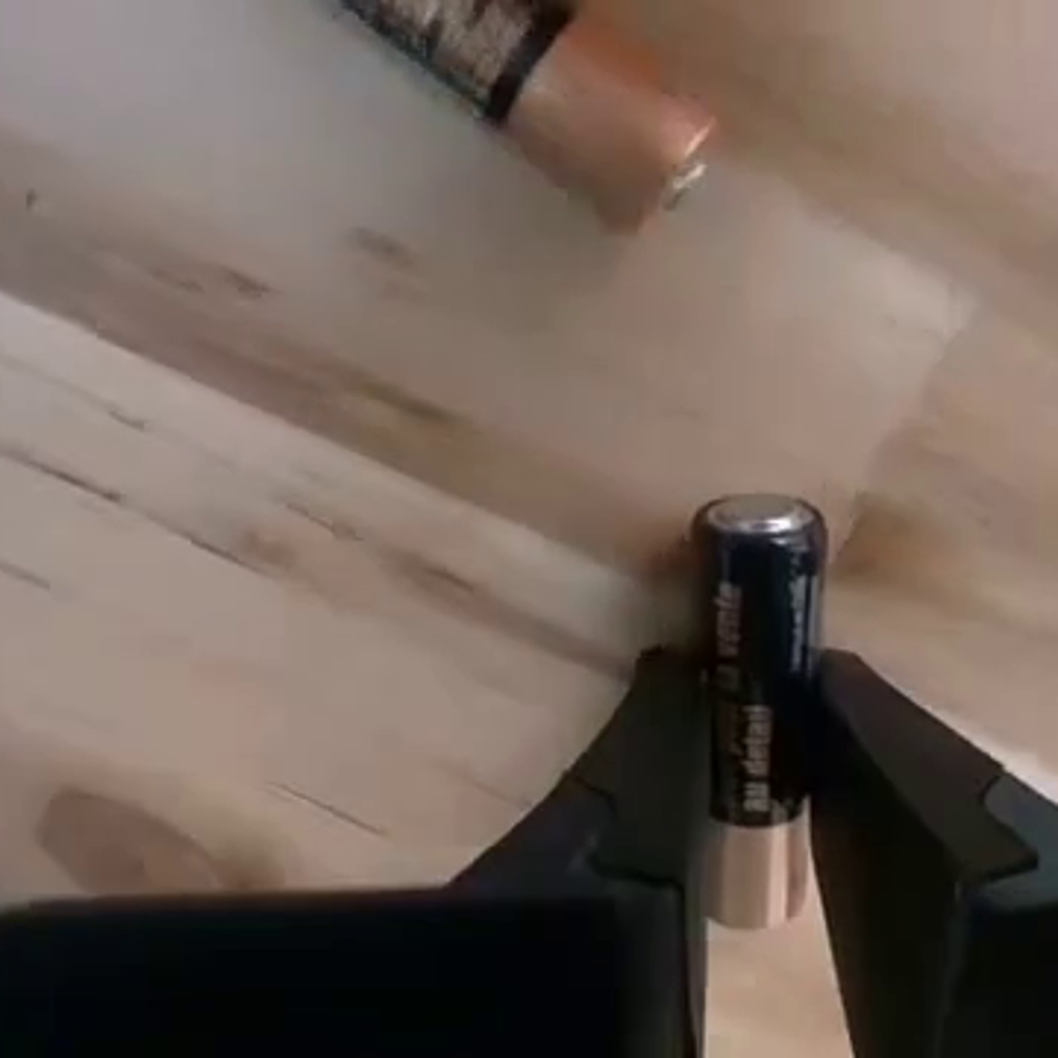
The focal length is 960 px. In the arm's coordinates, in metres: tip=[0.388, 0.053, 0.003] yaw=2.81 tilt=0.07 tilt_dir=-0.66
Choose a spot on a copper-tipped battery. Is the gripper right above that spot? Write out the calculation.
Copper-tipped battery: at (762, 542)
Where the gripper would land: (759, 654)
Error right in the picture ~ -0.001 m
Error up in the picture ~ 0.021 m
Picture right, in the arm's axes = (cos(yaw), sin(yaw)) = (cos(2.81), sin(2.81)) = (-0.946, 0.326)
Picture up, in the arm's axes = (-sin(yaw), cos(yaw)) = (-0.326, -0.946)
Move = error right * picture right + error up * picture up = -0.001 * (-0.946, 0.326) + 0.021 * (-0.326, -0.946) = (-0.006, -0.020) m
Target = tip + move = (0.388, 0.053) + (-0.006, -0.020) = (0.382, 0.033) m
Length of the move = sqrt((-0.006)**2 + (-0.020)**2) = 0.021 m
Lined up (within 0.02 m)? 0.021 >= 0.02, so no
